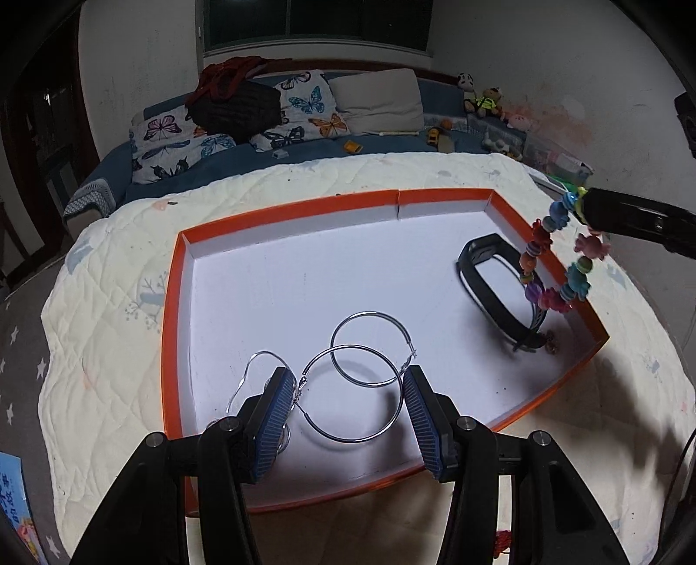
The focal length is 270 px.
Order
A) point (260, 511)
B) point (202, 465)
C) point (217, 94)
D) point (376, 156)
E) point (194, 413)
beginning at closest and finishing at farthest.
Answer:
1. point (202, 465)
2. point (260, 511)
3. point (194, 413)
4. point (376, 156)
5. point (217, 94)

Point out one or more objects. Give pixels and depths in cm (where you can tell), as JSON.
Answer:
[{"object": "smaller silver wire hoop", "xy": [369, 353]}, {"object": "shallow orange-rimmed white tray", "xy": [434, 198], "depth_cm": 22.4}, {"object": "clear wavy bangle", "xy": [257, 368]}, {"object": "large thin silver hoop earring", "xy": [352, 393]}]

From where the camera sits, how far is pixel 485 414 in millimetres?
138

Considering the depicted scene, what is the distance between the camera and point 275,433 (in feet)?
0.29

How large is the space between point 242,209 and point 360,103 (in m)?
1.48

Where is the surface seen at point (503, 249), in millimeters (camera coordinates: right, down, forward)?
(131, -46, 198)

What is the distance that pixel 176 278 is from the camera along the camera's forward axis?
156 millimetres

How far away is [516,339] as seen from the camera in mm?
159

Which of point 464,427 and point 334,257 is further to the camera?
point 334,257

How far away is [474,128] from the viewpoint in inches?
57.66

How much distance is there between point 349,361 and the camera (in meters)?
0.15

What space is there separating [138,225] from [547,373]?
385 mm

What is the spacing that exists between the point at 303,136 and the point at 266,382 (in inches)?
52.13

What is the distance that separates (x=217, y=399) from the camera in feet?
0.44

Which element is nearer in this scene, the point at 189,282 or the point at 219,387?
the point at 219,387

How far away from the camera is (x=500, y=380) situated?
150mm

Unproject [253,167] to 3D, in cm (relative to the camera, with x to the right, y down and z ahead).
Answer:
(-39.5, -55.8, 95.9)

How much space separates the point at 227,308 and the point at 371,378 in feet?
0.35
